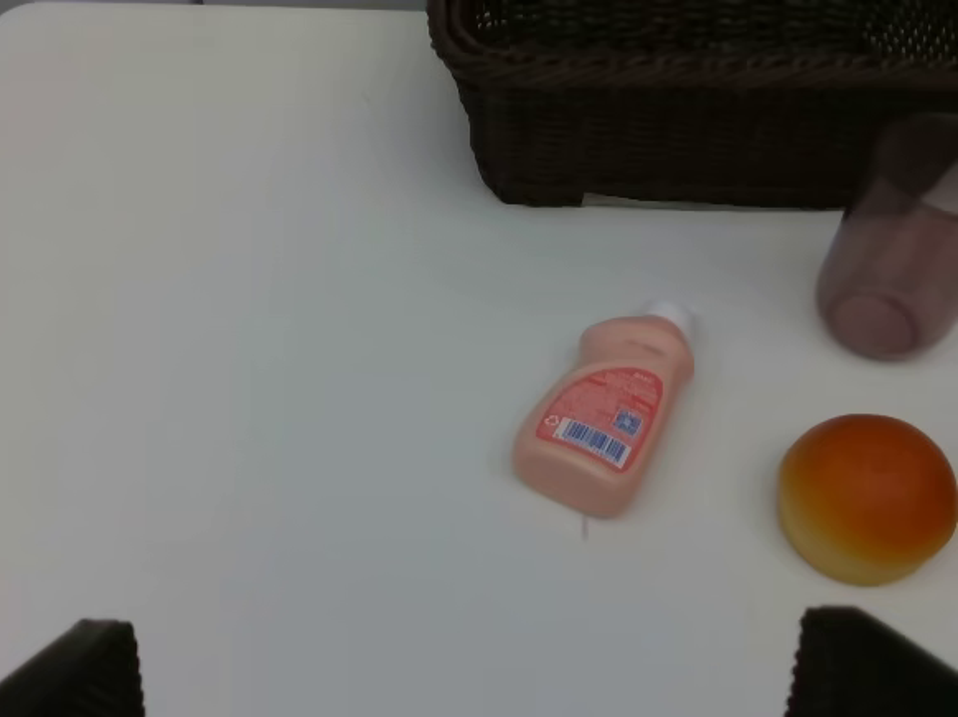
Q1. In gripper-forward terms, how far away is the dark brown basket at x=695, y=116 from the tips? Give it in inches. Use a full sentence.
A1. Along where the gripper points, the separation between its tips and the dark brown basket at x=695, y=116 is 15.5 in.

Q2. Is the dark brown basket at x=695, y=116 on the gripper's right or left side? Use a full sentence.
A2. Measured against the claw, the dark brown basket at x=695, y=116 lies right.

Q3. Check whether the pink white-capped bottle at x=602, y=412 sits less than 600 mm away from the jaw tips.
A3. Yes

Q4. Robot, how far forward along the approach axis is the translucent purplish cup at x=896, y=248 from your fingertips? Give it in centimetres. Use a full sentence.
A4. The forward distance from the fingertips along the gripper's pointing direction to the translucent purplish cup at x=896, y=248 is 32.6 cm.

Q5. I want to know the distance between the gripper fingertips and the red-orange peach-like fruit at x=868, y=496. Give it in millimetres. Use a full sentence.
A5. Right now, the red-orange peach-like fruit at x=868, y=496 is 320 mm from the gripper tips.

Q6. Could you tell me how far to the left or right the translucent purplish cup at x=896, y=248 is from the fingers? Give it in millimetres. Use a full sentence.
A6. With respect to the gripper tips, the lateral displacement of the translucent purplish cup at x=896, y=248 is 197 mm right.

